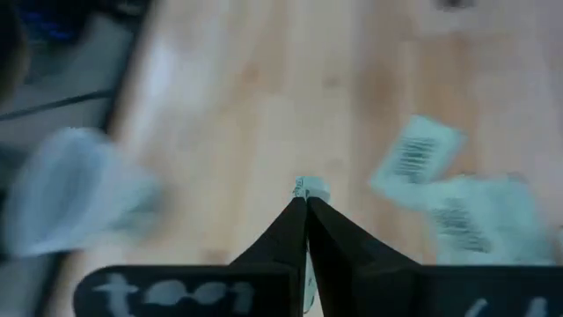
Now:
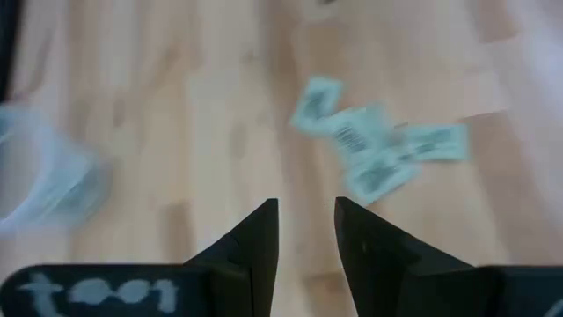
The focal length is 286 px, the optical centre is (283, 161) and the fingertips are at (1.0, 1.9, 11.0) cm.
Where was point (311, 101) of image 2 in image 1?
[408, 153]
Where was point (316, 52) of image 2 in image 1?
[430, 78]
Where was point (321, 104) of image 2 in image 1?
[422, 161]
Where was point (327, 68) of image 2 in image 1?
[442, 105]
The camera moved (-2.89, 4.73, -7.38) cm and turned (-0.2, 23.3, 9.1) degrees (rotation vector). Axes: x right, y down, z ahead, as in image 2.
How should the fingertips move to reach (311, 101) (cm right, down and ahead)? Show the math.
In image 1: (408, 153)
Lens distortion: small
Without the rotation = (408, 153) rotated by (0.2, -23.3, -9.1) degrees = (282, 143)
Shift in y = 143 - 101 = 42 px
Pixels from centre = 143 - 161 = -18 px
Depth = (focal length * move down - pixels from centre * move ahead) / shift = (286 * 4.73 - (-18) * (-7.38)) / 42 = (1352.78 - 132.84) / 42 = 1219.94 / 42 = 29.0 cm
Right of the camera = (x - centre x) * depth / focal length = (311 - 283) * 29.0 / 286 = 2.8 cm
Down from the camera = (y - centre y) * depth / focal length = (101 - 161) * 29.0 / 286 = -6.1 cm
From the fingertips = (right, down, depth) - fingertips = (2.8, -6.1, 29.0) - (1.0, 1.9, 11.0) = (1.8, -8.0, 18.0) cm
Is that point where the fingertips would close? no
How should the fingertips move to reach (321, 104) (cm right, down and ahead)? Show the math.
In image 1: (422, 161)
Lens distortion: small
Without the rotation = (422, 161) rotated by (0.2, -23.3, -9.1) degrees = (295, 149)
Shift in y = 149 - 104 = 45 px
Pixels from centre = 149 - 161 = -12 px
Depth = (focal length * move down - pixels from centre * move ahead) / shift = (286 * 4.73 - (-12) * (-7.38)) / 45 = (1352.78 - 88.56) / 45 = 1264.22 / 45 = 28.1 cm
Right of the camera = (x - centre x) * depth / focal length = (321 - 283) * 28.1 / 286 = 3.7 cm
Down from the camera = (y - centre y) * depth / focal length = (104 - 161) * 28.1 / 286 = -5.6 cm
From the fingertips = (right, down, depth) - fingertips = (3.7, -5.6, 28.1) - (1.0, 1.9, 11.0) = (2.7, -7.5, 17.1) cm
Is that point where the fingertips would close? no
